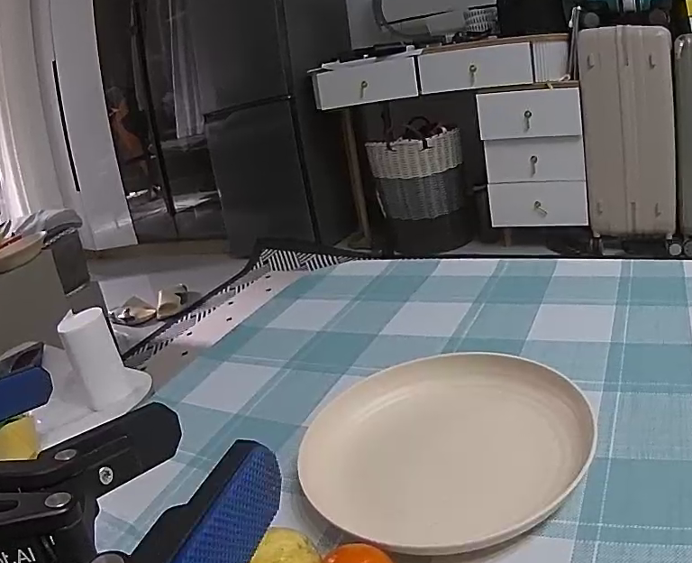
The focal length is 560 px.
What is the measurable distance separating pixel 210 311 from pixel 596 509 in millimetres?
1862

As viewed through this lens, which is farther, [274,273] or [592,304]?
[274,273]

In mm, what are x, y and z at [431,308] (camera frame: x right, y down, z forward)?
(93, 29, 601)

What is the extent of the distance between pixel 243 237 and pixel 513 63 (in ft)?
4.869

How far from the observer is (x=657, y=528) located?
0.258m

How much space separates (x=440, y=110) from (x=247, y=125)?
0.850m

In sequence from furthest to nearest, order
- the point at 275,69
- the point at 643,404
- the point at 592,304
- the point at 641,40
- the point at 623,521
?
the point at 275,69 → the point at 641,40 → the point at 592,304 → the point at 643,404 → the point at 623,521

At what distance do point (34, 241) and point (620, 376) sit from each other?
1414mm

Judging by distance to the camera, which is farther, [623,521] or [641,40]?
[641,40]

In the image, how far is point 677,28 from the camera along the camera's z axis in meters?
1.531

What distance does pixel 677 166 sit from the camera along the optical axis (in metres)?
1.660

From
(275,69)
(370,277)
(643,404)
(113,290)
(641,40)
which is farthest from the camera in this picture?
(113,290)

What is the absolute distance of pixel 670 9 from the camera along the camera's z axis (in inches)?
59.54

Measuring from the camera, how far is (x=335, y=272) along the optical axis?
0.778 meters

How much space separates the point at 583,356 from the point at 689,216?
1631mm

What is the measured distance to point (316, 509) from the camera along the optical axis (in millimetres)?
321

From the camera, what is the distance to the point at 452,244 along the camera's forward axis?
2.227 metres

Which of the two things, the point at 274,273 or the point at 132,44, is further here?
the point at 132,44

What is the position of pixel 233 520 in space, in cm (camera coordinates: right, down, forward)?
(-2.3, 4.3, 9.4)

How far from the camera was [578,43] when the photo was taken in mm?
1648

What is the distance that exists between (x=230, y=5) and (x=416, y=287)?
6.714 ft

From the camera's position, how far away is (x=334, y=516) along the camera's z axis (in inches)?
12.76

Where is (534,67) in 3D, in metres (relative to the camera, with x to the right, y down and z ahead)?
(0.623, -0.759, 1.751)
